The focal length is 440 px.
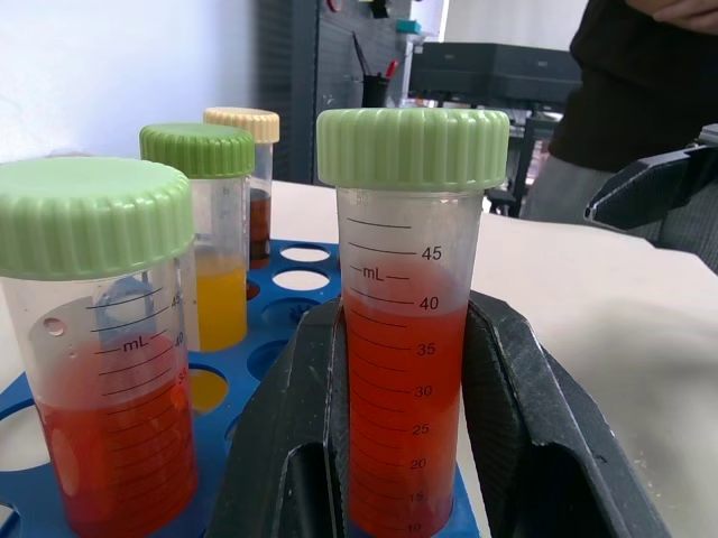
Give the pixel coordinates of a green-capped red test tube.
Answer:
[406, 337]

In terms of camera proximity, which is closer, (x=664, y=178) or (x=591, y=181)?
(x=664, y=178)

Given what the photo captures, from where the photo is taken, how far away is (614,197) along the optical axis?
0.163 metres

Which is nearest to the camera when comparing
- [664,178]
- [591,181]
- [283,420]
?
[283,420]

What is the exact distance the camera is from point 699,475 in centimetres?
18.3

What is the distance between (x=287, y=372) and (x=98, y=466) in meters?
0.050

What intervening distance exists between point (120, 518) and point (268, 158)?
160 millimetres

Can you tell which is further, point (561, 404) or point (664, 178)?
point (664, 178)

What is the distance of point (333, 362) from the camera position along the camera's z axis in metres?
0.073

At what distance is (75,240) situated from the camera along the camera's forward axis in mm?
67

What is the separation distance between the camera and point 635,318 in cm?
31.3

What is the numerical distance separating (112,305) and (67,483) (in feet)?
0.143

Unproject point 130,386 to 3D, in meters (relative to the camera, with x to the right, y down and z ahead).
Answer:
(-0.044, 0.022, 0.085)

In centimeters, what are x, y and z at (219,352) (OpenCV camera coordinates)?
(-5.0, 2.9, 15.9)

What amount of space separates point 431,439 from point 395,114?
60mm

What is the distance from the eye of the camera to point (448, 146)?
6.8 cm

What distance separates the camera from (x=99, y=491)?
0.091 metres

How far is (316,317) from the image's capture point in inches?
3.38
